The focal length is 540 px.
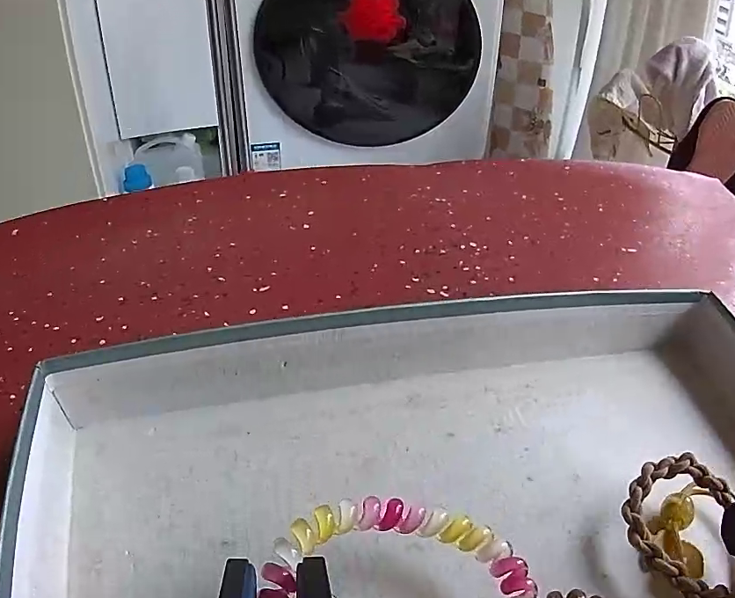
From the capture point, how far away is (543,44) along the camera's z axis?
1.225 metres

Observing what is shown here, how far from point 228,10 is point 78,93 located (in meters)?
0.285

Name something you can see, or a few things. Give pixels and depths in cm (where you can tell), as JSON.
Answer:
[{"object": "grey tray", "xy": [48, 397], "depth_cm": 15.6}, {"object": "braided brown bracelet", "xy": [659, 485]}, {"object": "pink-and-yellow coil bracelet", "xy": [404, 521]}, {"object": "washing machine", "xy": [360, 19], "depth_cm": 105.0}]

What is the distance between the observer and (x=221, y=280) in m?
0.257

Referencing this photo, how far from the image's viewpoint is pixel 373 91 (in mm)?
1159

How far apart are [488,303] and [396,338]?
0.121 ft

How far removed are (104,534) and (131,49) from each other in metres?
1.131

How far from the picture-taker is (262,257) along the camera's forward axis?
27.5cm

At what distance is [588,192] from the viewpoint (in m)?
0.382

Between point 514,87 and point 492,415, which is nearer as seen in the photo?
point 492,415

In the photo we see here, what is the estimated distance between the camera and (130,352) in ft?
0.545

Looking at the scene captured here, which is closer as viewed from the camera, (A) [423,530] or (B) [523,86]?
(A) [423,530]

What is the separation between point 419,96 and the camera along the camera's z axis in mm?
1188

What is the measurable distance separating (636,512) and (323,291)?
163 millimetres

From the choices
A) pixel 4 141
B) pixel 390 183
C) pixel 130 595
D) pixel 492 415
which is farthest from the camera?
pixel 4 141

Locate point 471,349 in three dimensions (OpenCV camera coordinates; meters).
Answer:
(0.040, 0.018, 0.207)

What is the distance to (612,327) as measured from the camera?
0.731 feet

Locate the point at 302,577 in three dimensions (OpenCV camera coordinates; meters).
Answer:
(-0.013, 0.057, 0.101)
